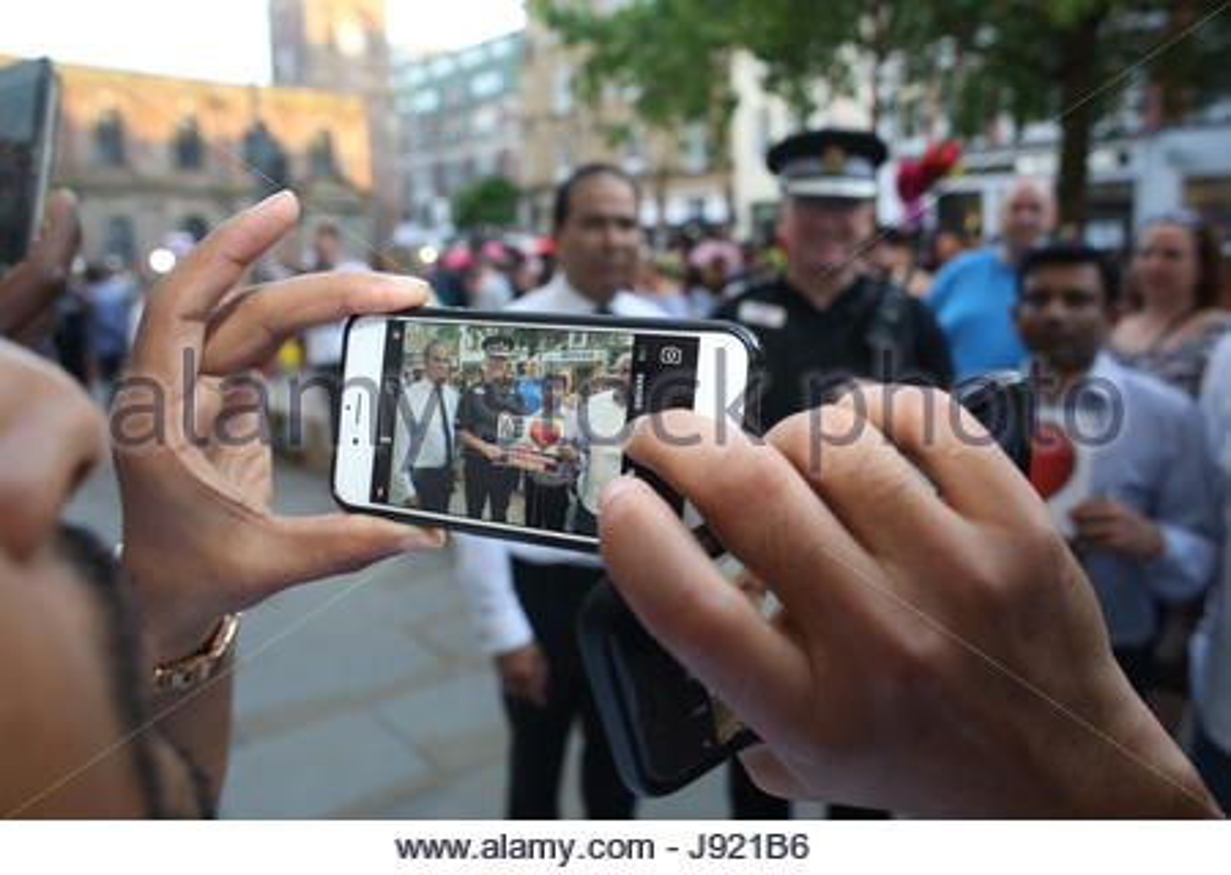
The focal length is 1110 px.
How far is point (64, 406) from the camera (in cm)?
24.2
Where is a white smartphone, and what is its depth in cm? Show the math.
Position in the image: (521, 414)
Endpoints: (340, 441), (750, 375)
Size in pixels = √((750 - 340)² + (441 - 375)²) = 415 px
Physical size ≈ 14.1 cm
Distance = focal length × physical size / size in pixels = 1110 × 14.1 / 415 = 37.7 cm
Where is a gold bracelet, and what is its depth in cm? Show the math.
Position in the image: (198, 660)
Endpoints: (157, 690), (239, 619)
Size in pixels = √((239 - 157)² + (690 - 619)²) = 108 px
Physical size ≈ 3.4 cm
Distance = focal length × physical size / size in pixels = 1110 × 3.4 / 108 = 34.9 cm
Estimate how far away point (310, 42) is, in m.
0.387
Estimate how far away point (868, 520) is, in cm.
27.9
